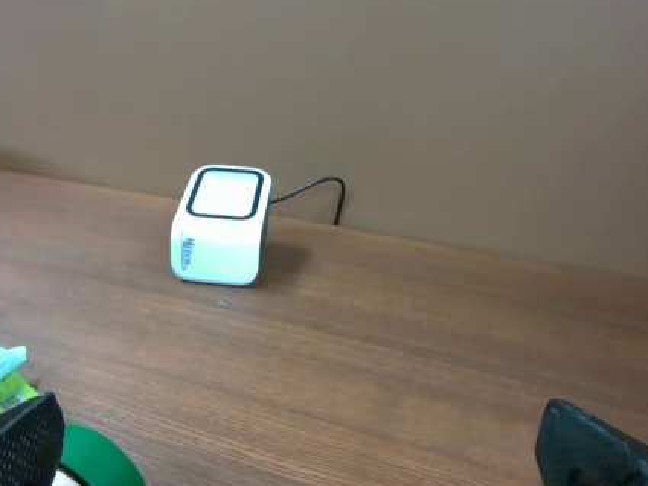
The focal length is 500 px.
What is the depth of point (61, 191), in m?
0.703
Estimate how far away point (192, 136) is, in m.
0.658
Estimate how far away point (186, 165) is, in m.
0.681
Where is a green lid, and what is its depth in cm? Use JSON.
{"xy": [99, 463], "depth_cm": 22.9}
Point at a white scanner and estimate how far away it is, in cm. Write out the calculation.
Pixel: (218, 232)
Endpoints: (174, 219), (266, 229)
Span in the image = sqrt((266 - 174)**2 + (229 - 219)**2) = 93 px
True span ~ 9.2 cm
Distance from the camera = focal length * true span / span in the image = 500 * 9.2 / 93 = 49.5 cm
